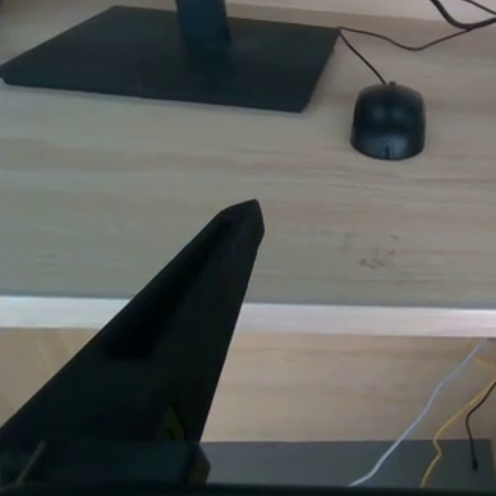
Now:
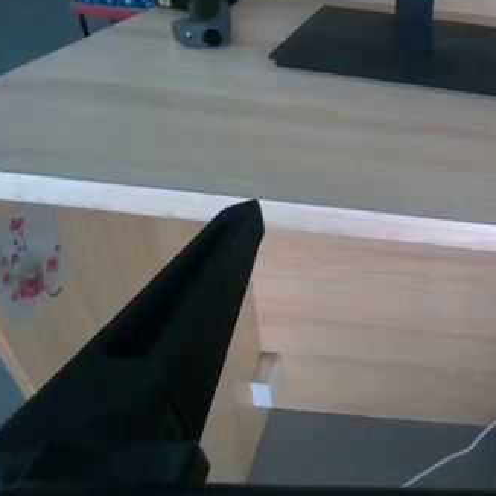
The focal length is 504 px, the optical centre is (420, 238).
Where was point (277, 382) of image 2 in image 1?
hidden
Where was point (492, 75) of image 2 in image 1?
[277, 84]
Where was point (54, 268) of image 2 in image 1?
out of view
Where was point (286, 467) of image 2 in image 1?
out of view
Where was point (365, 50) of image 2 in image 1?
[135, 60]
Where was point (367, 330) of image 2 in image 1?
[256, 355]
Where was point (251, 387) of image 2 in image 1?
hidden
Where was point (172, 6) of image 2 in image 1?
out of view
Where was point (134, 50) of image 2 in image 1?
out of view
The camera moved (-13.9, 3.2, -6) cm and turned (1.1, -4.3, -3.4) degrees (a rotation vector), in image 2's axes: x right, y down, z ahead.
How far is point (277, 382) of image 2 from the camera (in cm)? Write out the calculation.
Same point in image 1: hidden, so can't triangulate
Estimated depth: about 108.4 cm
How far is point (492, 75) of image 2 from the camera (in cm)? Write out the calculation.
Same point in image 1: (277, 84)
Lens distortion: small
Without the rotation = (277, 84) rotated by (-1.1, 4.3, 3.4) degrees = (327, 90)
Disparity in x = 327 - 492 = -165 px
Pixels from centre = 327 - 420 = -93 px
Depth = (focal length * move right - pixels from centre * move ahead) / disparity = (504 * (-13.9) - (-93) * (-6)) / (-165) = (-7005.6 - 558) / (-165) = -7563.6 / (-165) = 45.8 cm
